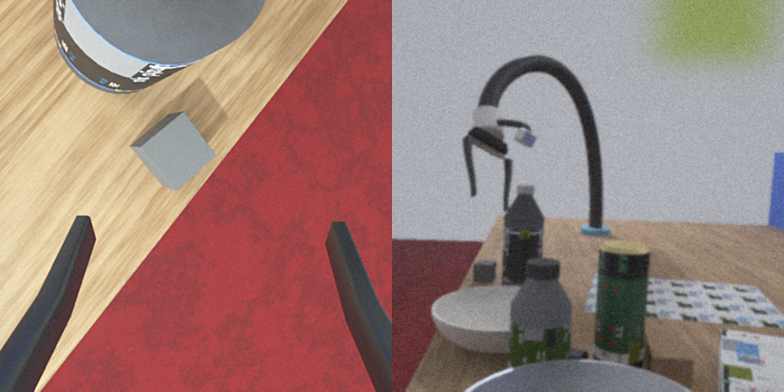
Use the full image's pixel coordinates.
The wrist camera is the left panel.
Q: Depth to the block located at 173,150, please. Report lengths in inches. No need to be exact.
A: 8 inches
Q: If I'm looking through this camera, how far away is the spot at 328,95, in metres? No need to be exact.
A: 1.18 metres
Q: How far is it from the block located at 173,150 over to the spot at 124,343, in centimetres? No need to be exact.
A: 98 centimetres
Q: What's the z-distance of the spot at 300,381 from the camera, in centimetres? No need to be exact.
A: 131 centimetres
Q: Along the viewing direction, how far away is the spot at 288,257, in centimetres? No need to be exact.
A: 122 centimetres
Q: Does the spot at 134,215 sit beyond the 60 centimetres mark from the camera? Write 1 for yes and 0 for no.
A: 0
